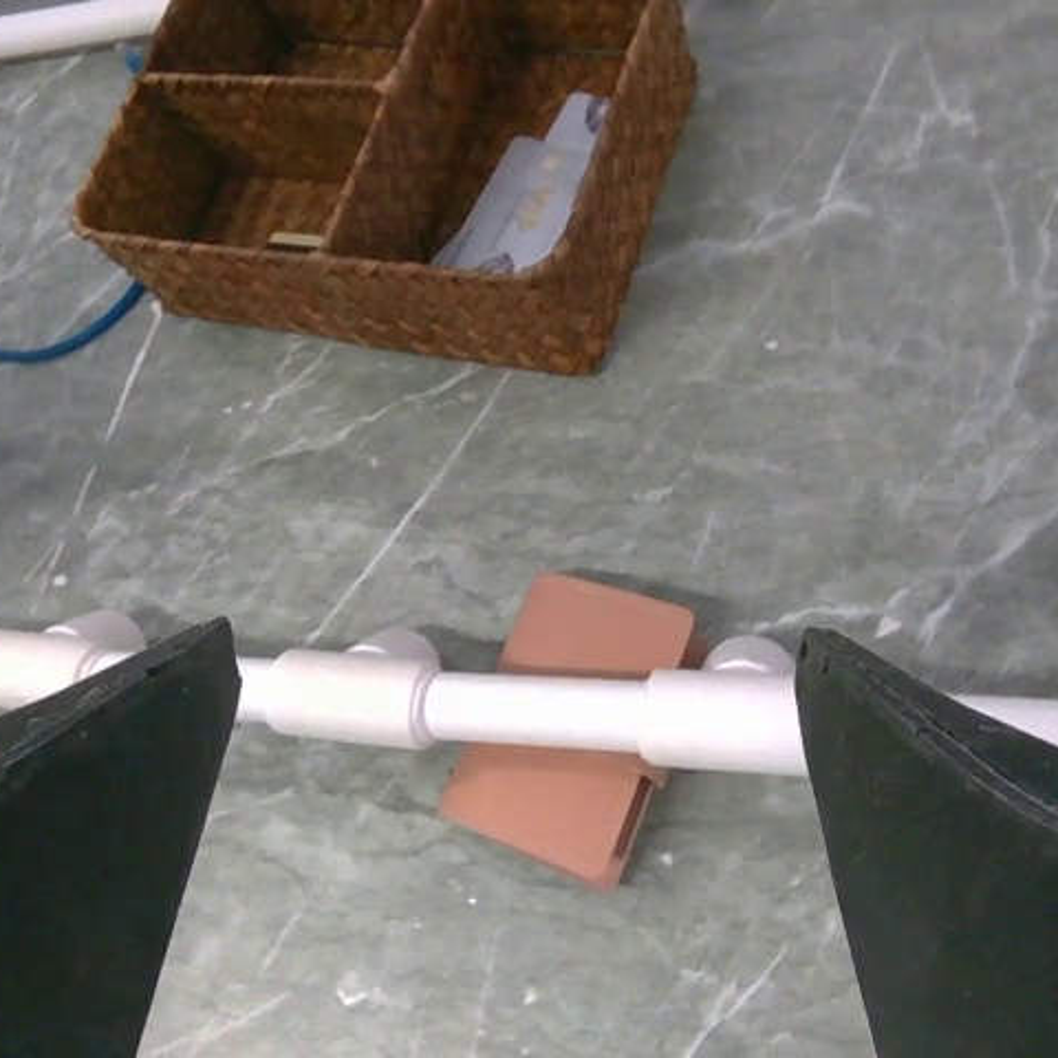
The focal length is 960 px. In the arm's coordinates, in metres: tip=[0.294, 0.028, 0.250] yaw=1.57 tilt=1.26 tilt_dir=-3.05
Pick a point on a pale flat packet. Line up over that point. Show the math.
Pale flat packet: at (534, 199)
Going straight down, the gripper lands at: (713, 794)
Error right in the image ≈ -0.069 m
Error up in the image ≈ 0.286 m
Image right, in the arm's axes = (cos(yaw), sin(yaw)) = (cos(1.57), sin(1.57)) = (0.001, 1.000)
Image up, in the arm's axes = (-sin(yaw), cos(yaw)) = (-1.000, 0.001)
Move = error right * image right + error up * image up = -0.069 * (0.001, 1.000) + 0.286 * (-1.000, 0.001) = (-0.286, -0.069) m
Target = tip + move = (0.294, 0.028) + (-0.286, -0.069) = (0.008, -0.041) m
Distance to move = sqrt((-0.286)^2 + (-0.069)^2) = 0.294 m
Lined up already (within 0.02 m)? 0.294 >= 0.02, so no
